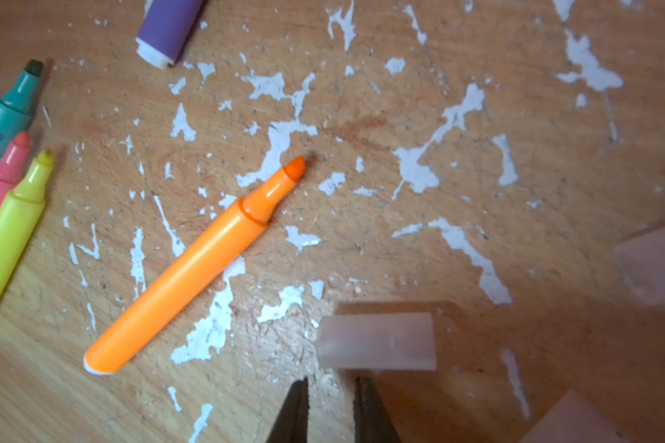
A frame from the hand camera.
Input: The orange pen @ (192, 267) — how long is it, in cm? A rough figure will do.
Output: 12
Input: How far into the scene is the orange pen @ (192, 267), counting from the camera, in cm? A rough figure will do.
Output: 12
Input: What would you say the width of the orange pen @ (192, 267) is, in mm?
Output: 15
